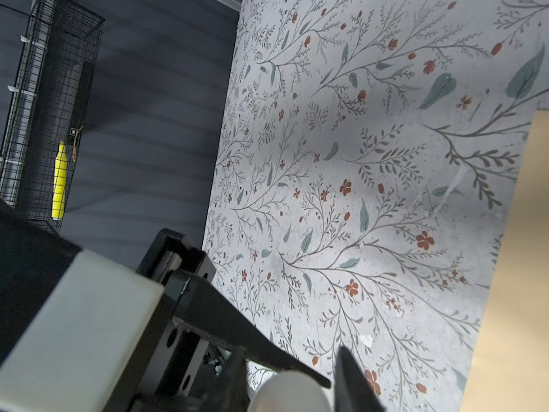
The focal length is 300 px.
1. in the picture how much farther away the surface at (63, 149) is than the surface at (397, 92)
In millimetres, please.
It's 242 mm deeper.
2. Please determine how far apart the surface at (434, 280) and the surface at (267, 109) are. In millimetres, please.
It comes to 382 mm.
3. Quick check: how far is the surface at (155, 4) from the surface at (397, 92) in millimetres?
roughly 673 mm
